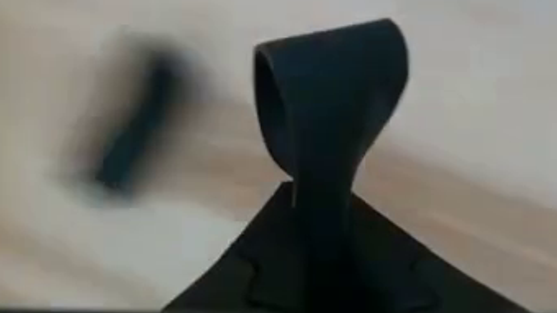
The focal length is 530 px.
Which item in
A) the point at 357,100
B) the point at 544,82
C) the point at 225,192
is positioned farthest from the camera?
the point at 225,192

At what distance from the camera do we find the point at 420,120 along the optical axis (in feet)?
0.539

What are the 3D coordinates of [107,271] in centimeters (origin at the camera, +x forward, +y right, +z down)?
(18.8, -6.0, 4.0)

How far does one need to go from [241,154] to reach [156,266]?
0.162ft

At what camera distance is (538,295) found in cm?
16.6

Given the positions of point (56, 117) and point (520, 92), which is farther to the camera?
point (56, 117)

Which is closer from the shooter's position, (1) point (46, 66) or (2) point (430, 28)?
(2) point (430, 28)

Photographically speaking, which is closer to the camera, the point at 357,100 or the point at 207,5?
the point at 357,100

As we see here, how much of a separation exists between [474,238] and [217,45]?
0.330ft

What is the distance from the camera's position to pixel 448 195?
0.545 feet

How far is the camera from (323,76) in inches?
3.48

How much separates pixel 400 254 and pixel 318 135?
0.023 meters

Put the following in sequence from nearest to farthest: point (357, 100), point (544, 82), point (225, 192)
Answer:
1. point (357, 100)
2. point (544, 82)
3. point (225, 192)

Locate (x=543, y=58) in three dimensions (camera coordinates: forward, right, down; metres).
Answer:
(0.156, 0.077, -0.029)

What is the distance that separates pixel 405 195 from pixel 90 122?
0.108 metres

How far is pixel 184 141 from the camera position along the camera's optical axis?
7.00 inches

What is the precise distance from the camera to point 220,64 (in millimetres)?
172

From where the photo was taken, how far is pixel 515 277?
166 mm

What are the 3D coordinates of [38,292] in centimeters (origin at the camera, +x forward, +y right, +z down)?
(19.4, -8.7, 4.9)

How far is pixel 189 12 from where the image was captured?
17.2 cm

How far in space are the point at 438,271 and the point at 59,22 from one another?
0.522ft

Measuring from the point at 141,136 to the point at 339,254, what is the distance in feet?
0.368

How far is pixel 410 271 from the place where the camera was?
2.74 inches
